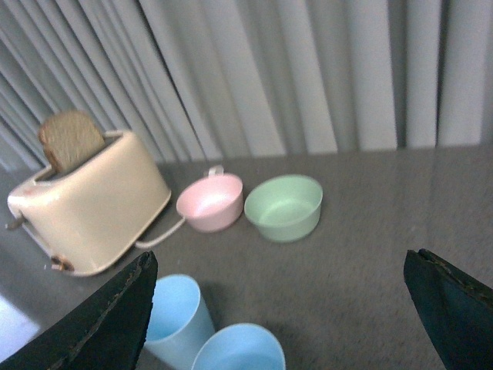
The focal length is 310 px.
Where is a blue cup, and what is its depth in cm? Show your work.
Position in the image: (242, 346)
Edge pixels: (203, 346), (280, 346)
Size in the image = 280 - 203 = 77 px
True size ≈ 6.5 cm
Depth = focal length · true size / size in the image = 310 · 6.5 / 77 = 26.2 cm
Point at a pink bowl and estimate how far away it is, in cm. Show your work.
Position in the image: (209, 204)
Edge pixels: (176, 207), (242, 200)
Size in the image = √((242 - 176)² + (207 - 200)²) = 66 px
True size ≈ 11.7 cm
Depth = focal length · true size / size in the image = 310 · 11.7 / 66 = 55.0 cm
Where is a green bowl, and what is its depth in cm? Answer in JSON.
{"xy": [283, 206], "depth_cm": 51.0}
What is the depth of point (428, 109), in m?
0.511
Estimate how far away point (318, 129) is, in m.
0.604
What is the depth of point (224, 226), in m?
0.501
